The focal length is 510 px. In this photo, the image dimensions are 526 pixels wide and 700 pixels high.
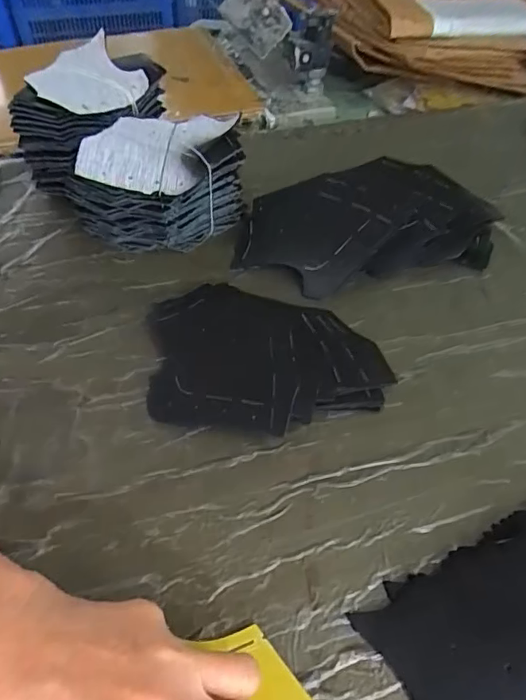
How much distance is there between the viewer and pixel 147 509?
0.321m

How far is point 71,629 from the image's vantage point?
0.665 feet

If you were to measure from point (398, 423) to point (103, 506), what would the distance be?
0.212 m

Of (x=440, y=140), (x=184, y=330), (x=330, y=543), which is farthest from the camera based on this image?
(x=440, y=140)

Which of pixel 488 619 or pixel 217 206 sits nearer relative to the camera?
pixel 488 619

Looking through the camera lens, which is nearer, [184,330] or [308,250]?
[184,330]

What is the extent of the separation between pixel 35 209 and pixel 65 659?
440 mm

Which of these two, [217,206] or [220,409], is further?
[217,206]

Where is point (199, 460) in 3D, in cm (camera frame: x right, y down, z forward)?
(-4.4, 7.5, 34.6)

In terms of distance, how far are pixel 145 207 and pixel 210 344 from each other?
0.467 ft

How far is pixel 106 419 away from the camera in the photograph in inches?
14.22

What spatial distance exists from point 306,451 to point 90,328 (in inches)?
7.92

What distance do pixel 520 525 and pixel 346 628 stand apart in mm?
126

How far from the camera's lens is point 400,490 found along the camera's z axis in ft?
1.120

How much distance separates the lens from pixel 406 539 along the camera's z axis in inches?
12.55

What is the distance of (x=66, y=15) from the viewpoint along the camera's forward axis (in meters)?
2.170

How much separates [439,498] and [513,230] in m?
0.328

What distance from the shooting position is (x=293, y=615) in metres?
0.287

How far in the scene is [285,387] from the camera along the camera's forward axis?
0.357 meters

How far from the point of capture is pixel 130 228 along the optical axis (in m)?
0.456

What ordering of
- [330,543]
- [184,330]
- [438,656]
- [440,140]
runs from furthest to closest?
[440,140]
[184,330]
[330,543]
[438,656]

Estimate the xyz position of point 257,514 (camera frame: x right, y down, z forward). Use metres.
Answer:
(-0.003, 0.105, 0.323)

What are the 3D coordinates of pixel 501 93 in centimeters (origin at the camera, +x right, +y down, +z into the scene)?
(36.2, -38.9, 76.9)
